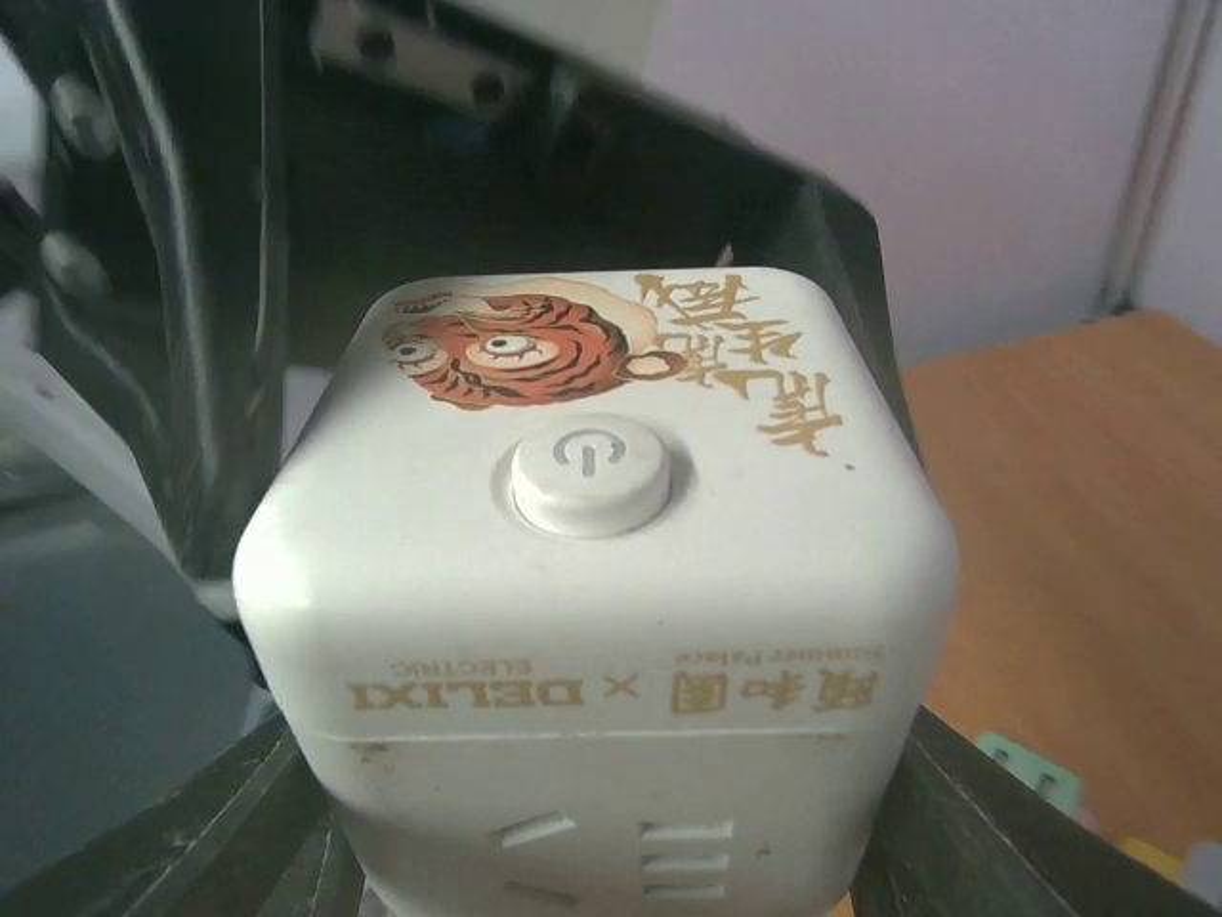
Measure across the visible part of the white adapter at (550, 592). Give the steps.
True size ≈ 5.5 cm
Endpoints: (235, 592), (953, 592)
Apparent size = 953 - 235 = 718 px
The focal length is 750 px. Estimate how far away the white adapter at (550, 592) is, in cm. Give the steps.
Distance from the camera = focal length · true size / apparent size = 750 · 5.5 / 718 = 5.7 cm
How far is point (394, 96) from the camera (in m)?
0.13
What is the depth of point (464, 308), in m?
0.08
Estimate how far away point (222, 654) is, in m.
0.59
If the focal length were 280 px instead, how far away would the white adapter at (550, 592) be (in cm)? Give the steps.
Distance from the camera = focal length · true size / apparent size = 280 · 5.5 / 718 = 2.1 cm
